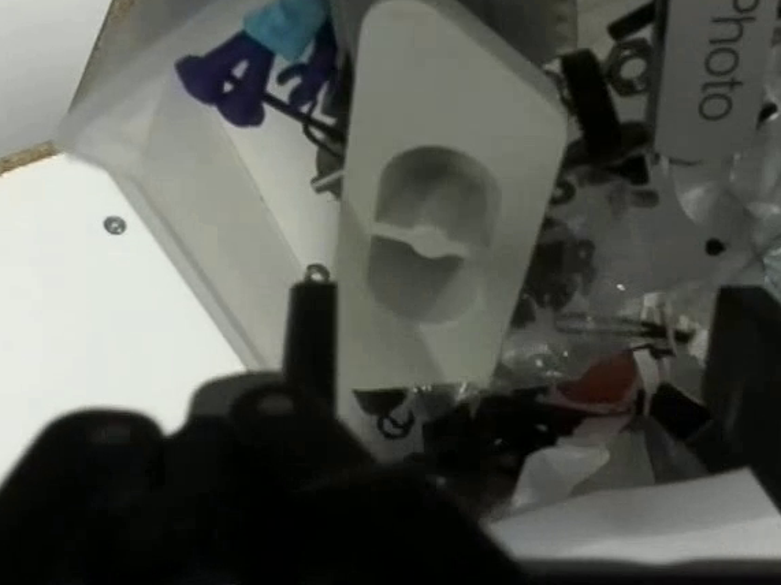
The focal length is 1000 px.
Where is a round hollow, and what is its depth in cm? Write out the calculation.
Position in the image: (441, 198)
Edges: (380, 227), (487, 243)
Size in the image = √((487 − 380)² + (243 − 227)²) = 108 px
True size ≈ 2.0 cm
Depth = focal length × true size / size in the image = 1000 × 2.0 / 108 = 18.5 cm
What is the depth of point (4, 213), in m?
0.344
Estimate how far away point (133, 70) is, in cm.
15.4
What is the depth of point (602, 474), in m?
0.211
